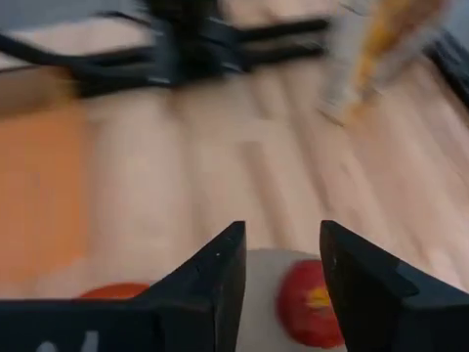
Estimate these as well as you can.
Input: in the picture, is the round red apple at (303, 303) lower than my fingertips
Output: yes
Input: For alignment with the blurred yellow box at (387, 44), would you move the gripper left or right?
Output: right
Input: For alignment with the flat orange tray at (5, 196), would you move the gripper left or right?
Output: left
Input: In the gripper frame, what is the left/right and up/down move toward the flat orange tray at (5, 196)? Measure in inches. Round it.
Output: left 13 inches and down 4 inches
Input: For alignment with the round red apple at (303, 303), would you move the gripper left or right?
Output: right
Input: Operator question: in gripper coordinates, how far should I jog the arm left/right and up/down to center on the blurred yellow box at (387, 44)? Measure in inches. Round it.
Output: right 6 inches and up 3 inches
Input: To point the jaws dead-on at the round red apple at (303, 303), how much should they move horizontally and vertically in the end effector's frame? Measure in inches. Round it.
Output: right 1 inch and down 5 inches
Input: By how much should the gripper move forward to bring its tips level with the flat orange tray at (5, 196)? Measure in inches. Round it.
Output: approximately 10 inches
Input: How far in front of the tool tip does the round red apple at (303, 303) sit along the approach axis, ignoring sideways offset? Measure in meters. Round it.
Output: approximately 0.10 meters
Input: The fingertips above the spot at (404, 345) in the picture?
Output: yes
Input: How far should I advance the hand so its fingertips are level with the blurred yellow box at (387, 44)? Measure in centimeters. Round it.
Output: approximately 31 centimeters
